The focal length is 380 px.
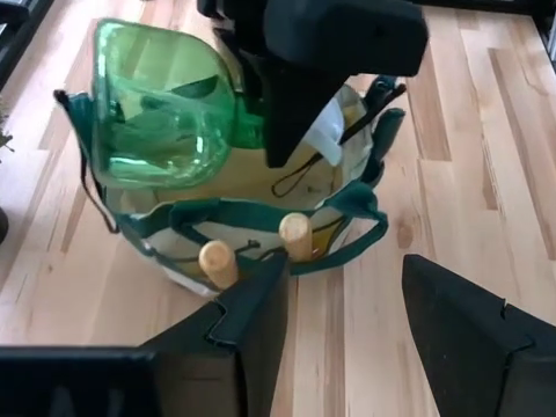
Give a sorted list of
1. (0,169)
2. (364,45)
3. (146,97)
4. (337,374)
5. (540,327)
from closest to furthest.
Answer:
(540,327), (364,45), (146,97), (337,374), (0,169)

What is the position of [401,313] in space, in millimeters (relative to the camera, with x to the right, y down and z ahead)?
(118, 100, 348)

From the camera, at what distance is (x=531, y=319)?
2.47 inches

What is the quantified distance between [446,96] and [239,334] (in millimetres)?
513

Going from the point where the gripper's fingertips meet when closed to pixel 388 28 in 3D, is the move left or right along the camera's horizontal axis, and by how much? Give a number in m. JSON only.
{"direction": "right", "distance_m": 0.022}

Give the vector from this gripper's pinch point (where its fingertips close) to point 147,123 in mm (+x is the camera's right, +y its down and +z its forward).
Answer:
(-84, -62, 83)

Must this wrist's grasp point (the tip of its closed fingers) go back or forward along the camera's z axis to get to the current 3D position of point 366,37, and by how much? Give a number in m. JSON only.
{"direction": "forward", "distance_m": 0.033}

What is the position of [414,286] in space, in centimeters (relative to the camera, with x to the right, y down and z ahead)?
(3.5, 2.0, 9.2)

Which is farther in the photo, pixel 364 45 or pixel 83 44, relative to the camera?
pixel 83 44

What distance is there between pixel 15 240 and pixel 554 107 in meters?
0.663

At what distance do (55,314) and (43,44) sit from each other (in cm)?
36.4

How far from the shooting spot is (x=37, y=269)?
1.213 feet

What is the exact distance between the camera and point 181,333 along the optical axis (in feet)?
0.213

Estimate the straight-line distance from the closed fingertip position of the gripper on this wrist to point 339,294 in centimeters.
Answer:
26.0

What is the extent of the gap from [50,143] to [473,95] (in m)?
0.527

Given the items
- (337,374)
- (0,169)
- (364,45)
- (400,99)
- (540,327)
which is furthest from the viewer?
(400,99)

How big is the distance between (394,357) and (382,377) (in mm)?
21

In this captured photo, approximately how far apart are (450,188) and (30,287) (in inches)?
17.24

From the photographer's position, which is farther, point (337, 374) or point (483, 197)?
point (483, 197)

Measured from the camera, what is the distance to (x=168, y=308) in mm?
352

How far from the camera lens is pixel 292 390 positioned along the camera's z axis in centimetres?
31.7

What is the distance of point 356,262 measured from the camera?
37.3cm

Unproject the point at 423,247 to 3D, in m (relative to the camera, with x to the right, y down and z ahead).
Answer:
(0.153, 0.041, 0.381)

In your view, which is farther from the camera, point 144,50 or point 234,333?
point 144,50

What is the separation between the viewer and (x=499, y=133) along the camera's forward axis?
1.499 ft

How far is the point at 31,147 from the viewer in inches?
17.18

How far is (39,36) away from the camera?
0.520 metres
